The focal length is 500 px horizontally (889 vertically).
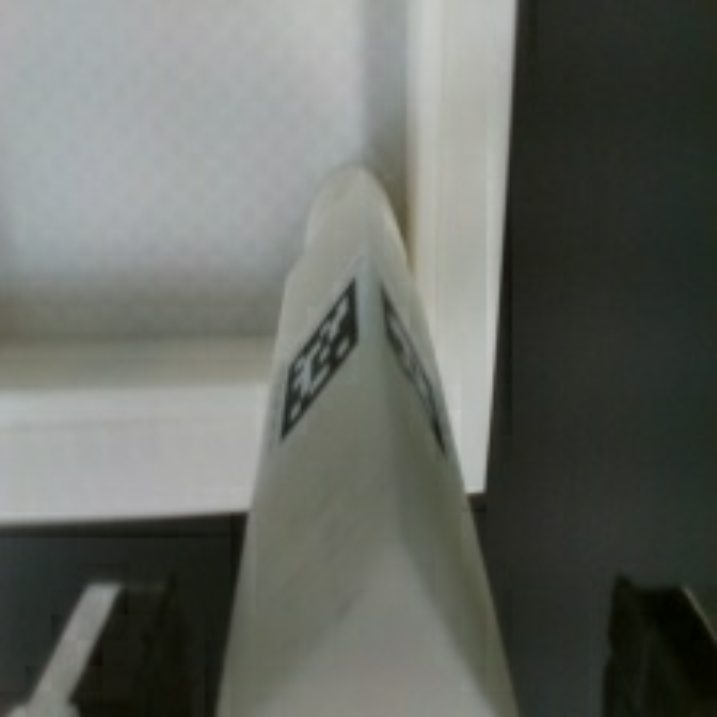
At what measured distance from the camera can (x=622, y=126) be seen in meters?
0.183

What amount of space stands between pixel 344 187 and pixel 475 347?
0.053 metres

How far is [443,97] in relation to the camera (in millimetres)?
150

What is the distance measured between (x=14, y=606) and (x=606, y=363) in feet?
0.816

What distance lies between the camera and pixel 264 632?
7.0 centimetres

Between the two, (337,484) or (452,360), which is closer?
(337,484)

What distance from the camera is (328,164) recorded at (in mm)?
177

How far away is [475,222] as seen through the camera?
159mm

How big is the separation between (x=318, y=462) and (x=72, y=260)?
5.40 inches

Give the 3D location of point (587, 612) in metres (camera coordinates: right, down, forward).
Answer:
(0.102, 0.067, 0.231)

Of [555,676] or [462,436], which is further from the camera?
[555,676]

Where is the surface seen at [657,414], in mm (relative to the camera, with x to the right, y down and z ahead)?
(122, 14, 211)

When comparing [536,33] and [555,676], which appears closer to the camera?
[536,33]

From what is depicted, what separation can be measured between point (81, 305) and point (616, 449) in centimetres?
21.2

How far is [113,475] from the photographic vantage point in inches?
6.56

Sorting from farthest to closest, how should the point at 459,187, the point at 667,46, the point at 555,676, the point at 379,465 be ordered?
the point at 555,676 > the point at 667,46 > the point at 459,187 > the point at 379,465

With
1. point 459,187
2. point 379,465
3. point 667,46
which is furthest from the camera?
point 667,46

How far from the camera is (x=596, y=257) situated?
193 mm

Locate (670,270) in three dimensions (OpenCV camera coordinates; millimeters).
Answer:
(119, -18, 197)

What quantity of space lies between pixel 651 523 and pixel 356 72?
0.168 m

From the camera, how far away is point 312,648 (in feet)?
0.200

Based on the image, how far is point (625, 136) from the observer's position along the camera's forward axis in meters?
0.184

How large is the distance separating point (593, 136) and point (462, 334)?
2.62 inches
